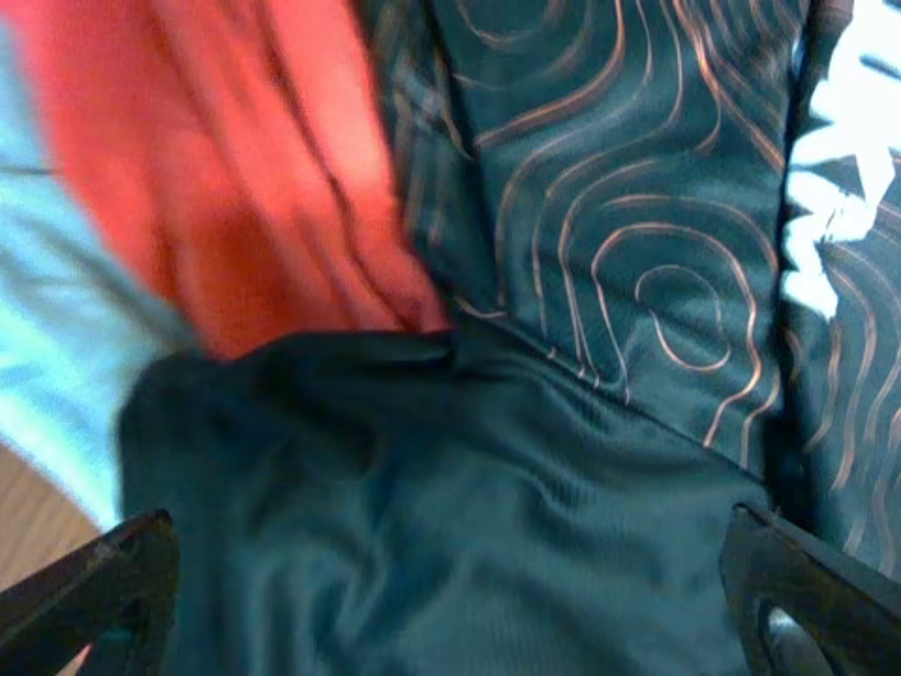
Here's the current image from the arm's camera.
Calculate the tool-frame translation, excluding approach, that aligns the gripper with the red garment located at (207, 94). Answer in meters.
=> The in-plane displacement from the gripper axis to the red garment located at (207, 94) amounts to 0.072 meters left and 0.061 meters up.
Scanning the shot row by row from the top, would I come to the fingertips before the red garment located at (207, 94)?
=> No.
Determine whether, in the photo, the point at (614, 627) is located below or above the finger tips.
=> In the photo, the point at (614, 627) is below the finger tips.
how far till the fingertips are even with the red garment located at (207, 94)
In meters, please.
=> Projected onto the approach axis, the distance from the fingertips to the red garment located at (207, 94) comes to 0.124 meters.
